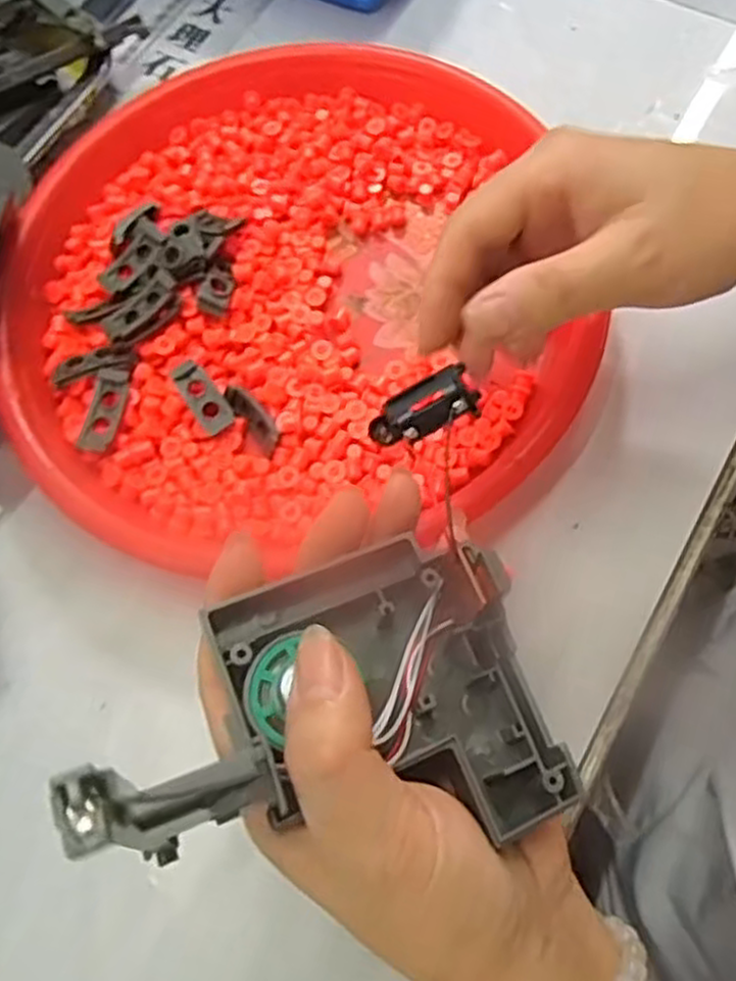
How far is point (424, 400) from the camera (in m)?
0.23
